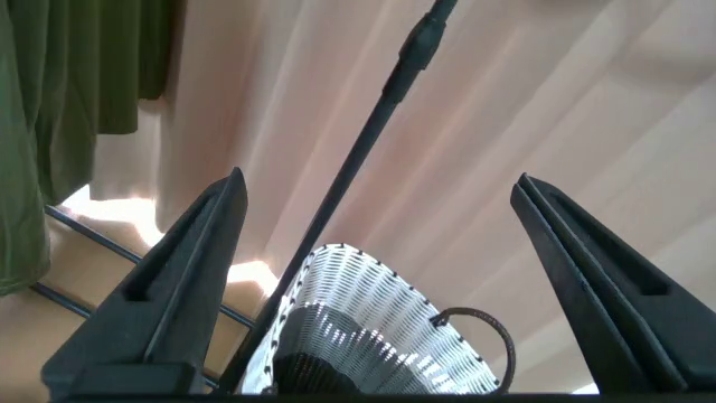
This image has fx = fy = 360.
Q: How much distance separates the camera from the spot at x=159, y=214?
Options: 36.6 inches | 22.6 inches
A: 36.6 inches
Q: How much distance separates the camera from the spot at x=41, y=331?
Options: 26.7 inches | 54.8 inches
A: 26.7 inches
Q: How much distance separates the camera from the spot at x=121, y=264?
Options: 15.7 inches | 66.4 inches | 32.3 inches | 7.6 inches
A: 32.3 inches
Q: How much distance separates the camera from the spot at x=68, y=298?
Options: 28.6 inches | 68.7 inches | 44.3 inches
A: 28.6 inches
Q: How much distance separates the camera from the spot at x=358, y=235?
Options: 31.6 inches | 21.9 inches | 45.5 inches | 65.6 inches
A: 31.6 inches
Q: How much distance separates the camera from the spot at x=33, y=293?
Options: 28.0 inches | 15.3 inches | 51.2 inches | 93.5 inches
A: 28.0 inches
